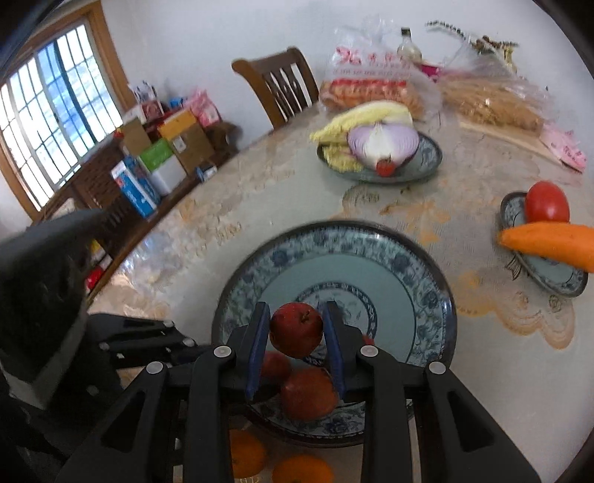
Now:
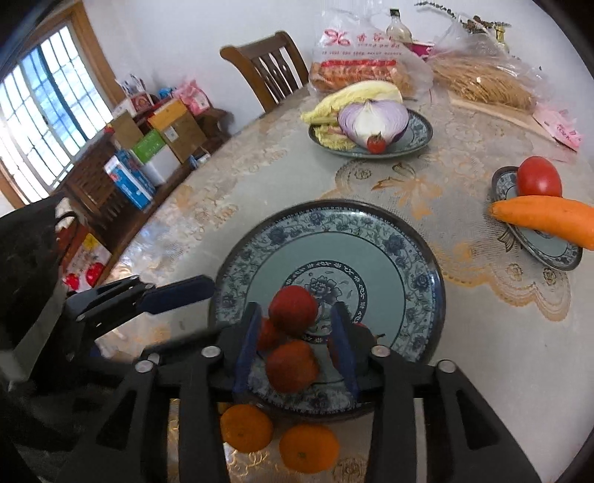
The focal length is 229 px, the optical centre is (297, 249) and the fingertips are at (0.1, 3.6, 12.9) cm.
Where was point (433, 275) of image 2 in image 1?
[442, 294]
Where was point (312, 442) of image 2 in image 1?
[307, 471]
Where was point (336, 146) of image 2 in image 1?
[344, 167]
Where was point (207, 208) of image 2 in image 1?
[210, 224]
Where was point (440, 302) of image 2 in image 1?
[451, 319]
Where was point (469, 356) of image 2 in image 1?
[475, 382]
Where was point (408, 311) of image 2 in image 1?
[419, 329]
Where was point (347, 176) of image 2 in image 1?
[354, 199]
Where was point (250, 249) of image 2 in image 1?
[253, 271]
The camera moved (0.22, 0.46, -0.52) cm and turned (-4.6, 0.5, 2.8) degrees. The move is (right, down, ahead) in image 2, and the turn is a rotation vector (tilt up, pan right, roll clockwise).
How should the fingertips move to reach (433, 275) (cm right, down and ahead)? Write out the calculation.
In image 1: (442, 294)
Lens distortion: too large to triangulate
Estimated depth: about 14.0 cm
Right of the camera: about 9.5 cm
Down from the camera: about 1.8 cm
Offset = (right, down, depth) - fingertips = (9.5, 1.8, 14.0) - (0.1, 3.6, 12.9) = (9.4, -1.8, 1.1) cm
Between the fingers? no
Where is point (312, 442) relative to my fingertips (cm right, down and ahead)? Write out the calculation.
In image 1: (307, 471)
Lens distortion: too large to triangulate
Estimated depth: about 9.3 cm
Right of the camera: about 0.8 cm
Down from the camera: about 10.6 cm
Offset = (right, down, depth) - fingertips = (0.8, 10.6, 9.3) - (0.1, 3.6, 12.9) = (0.7, 7.0, -3.6) cm
Between the fingers? no
